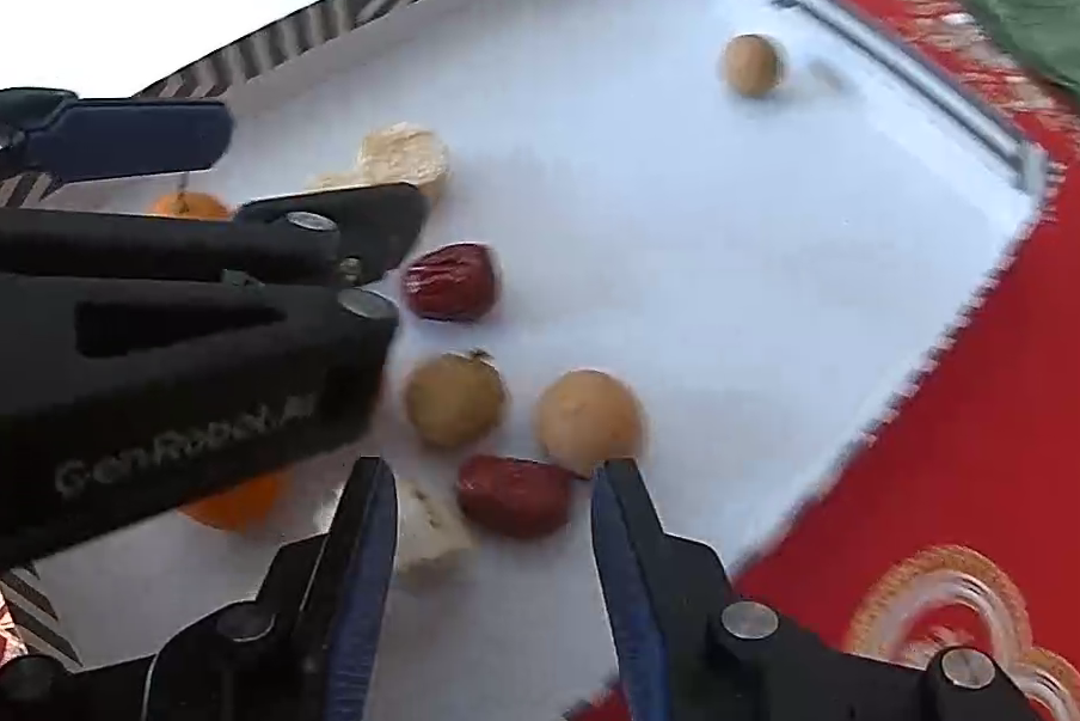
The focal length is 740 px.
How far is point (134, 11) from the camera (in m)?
1.63
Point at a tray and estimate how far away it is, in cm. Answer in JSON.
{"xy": [777, 263], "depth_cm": 21.9}
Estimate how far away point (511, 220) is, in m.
0.23
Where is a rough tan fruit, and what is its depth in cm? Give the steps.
Position in the image: (584, 415)
Edge pixels: (538, 439), (637, 401)
Span in the image = √((637 - 538)² + (439 - 401)²) = 106 px
Real span ≈ 2.6 cm
Distance from the camera = focal length · real span / span in the image = 740 · 2.6 / 106 = 18.2 cm
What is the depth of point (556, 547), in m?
0.17
